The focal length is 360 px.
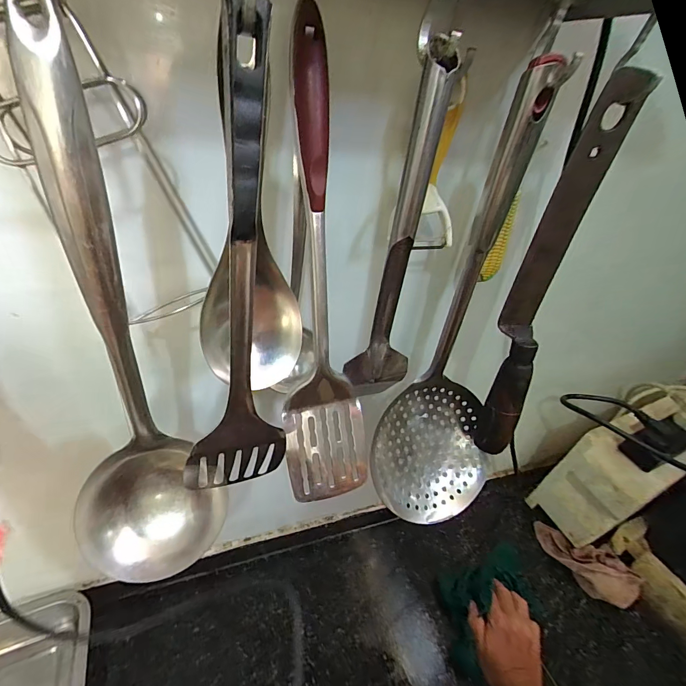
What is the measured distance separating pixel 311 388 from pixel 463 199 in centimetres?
23.7

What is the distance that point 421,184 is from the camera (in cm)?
22.2

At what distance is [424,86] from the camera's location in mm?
195

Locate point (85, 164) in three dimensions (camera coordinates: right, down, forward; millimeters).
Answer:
(-120, -83, 166)

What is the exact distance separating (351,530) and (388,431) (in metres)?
0.35

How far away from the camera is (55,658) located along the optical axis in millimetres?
450

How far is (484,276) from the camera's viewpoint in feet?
1.21

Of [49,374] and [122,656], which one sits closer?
[49,374]

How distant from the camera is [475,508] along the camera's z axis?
0.69 metres

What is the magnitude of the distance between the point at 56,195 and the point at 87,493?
22.9 cm

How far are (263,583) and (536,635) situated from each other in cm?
39.7

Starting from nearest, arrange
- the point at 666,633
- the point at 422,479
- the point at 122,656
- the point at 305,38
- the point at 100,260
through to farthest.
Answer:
1. the point at 100,260
2. the point at 305,38
3. the point at 422,479
4. the point at 122,656
5. the point at 666,633

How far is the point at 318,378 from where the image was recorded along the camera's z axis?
0.30 meters

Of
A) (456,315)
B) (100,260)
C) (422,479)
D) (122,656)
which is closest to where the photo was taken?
(100,260)

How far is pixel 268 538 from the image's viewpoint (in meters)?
0.57

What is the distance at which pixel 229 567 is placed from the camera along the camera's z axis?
0.56 meters

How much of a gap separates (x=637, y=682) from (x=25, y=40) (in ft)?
3.02

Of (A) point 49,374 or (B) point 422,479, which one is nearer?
(A) point 49,374

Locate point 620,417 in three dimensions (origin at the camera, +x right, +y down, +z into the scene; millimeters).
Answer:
(475, 127, 636)

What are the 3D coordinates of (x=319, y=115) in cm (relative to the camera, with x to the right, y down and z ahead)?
(-1.5, -14.7, 23.1)

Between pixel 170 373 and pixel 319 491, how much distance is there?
186 millimetres

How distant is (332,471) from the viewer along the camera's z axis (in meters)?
0.31

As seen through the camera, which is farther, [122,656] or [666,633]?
[666,633]
